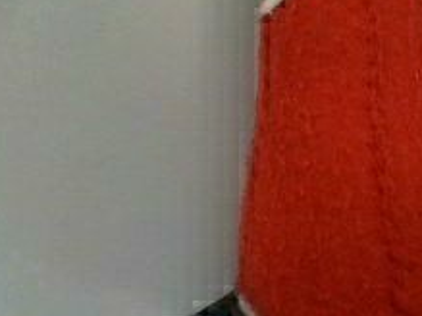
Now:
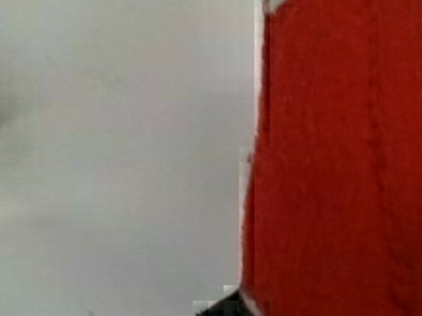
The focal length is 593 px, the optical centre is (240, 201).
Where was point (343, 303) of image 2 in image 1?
moved
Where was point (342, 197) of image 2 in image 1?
moved
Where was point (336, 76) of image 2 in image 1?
moved
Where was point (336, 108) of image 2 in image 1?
moved
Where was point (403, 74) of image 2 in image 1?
moved
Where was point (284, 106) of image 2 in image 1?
moved
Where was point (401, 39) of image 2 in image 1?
moved
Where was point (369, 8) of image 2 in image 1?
moved
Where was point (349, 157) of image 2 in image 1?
moved
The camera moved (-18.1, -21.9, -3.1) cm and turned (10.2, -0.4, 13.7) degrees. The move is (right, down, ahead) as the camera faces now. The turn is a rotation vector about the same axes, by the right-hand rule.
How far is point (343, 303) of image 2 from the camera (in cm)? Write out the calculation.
Same point in image 1: it moved, so can't triangulate
Estimated depth ≈ 12.6 cm
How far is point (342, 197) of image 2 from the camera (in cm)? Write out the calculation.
Same point in image 1: it moved, so can't triangulate
Estimated depth ≈ 13.0 cm
